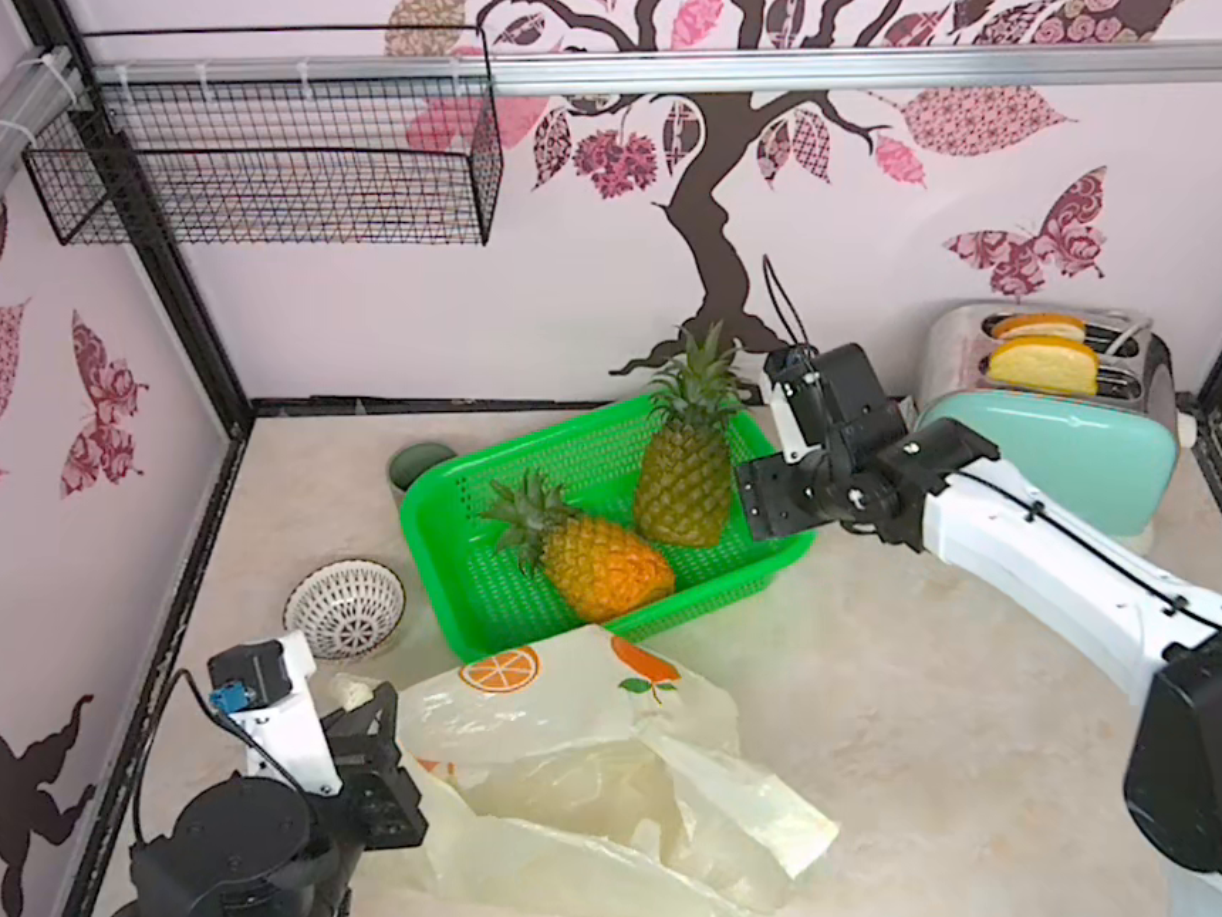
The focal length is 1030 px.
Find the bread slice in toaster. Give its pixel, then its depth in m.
(1066, 368), 0.988 m
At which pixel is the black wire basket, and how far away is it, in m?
(195, 165), 1.226 m
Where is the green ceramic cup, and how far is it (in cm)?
(408, 459), 108.9 cm
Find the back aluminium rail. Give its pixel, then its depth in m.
(482, 68), 0.920 m
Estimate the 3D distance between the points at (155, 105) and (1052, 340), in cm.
87.5
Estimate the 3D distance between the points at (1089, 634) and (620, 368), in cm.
77.6
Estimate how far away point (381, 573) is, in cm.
101.7
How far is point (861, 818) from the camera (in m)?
0.93
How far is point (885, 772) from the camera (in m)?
0.93
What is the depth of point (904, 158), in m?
1.04
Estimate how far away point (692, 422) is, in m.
1.04
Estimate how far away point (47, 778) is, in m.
0.91
